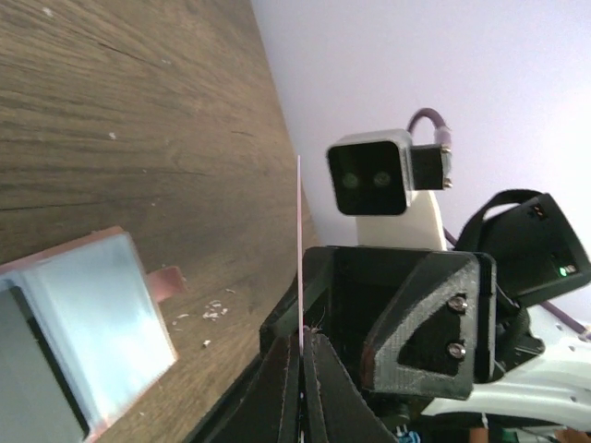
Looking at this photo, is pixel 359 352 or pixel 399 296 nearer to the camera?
pixel 399 296

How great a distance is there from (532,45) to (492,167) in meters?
0.203

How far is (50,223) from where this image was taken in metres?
0.204

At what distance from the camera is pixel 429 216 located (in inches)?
7.77

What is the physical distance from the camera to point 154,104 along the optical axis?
32.1 centimetres

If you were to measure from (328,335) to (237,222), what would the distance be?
0.800ft

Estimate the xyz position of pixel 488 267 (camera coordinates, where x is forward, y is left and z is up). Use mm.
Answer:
(176, -92, -21)

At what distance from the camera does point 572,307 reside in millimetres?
593

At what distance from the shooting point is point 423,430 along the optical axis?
670 millimetres

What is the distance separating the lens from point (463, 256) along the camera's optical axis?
0.537 feet

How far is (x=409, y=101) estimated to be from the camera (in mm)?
653

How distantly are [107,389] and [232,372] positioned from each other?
14.5 cm

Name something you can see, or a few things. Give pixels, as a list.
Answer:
- card (299,240)

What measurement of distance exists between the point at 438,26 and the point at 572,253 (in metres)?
0.557

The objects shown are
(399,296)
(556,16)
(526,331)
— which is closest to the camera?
(399,296)

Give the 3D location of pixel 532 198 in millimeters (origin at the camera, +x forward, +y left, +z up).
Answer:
(239, -155, 17)

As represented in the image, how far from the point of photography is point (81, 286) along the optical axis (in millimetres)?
199

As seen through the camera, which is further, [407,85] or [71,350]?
[407,85]
